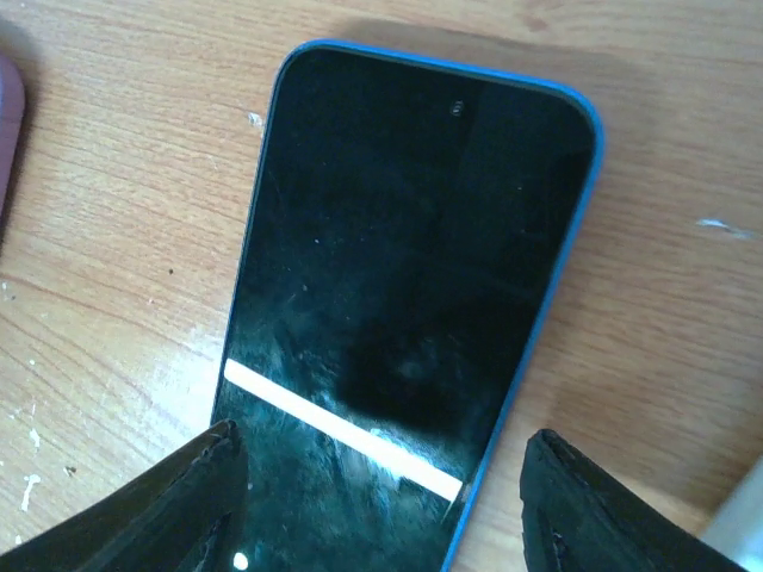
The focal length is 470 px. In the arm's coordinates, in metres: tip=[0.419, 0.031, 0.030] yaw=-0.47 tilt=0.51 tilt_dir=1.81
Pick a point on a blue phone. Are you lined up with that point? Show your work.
Blue phone: pixel (422, 187)
Spot straight below the gripper: (405, 422)
Gap right in the image ≈ 0.005 m
Gap up in the image ≈ 0.052 m
Image right, in the arm's axes = (cos(yaw), sin(yaw)) = (cos(-0.47), sin(-0.47)) = (0.892, -0.453)
Image up, in the arm's axes = (-sin(yaw), cos(yaw)) = (0.453, 0.892)
Move = gap right · image right + gap up · image up = 0.005 · (0.892, -0.453) + 0.052 · (0.453, 0.892) = (0.028, 0.044) m
New position = tip + move = (0.419, 0.031) + (0.028, 0.044) = (0.447, 0.075) m
Length of the move = √(0.028² + 0.044²) = 0.052 m
Lined up (within 0.02 m)? 0.052 ≥ 0.02, so no
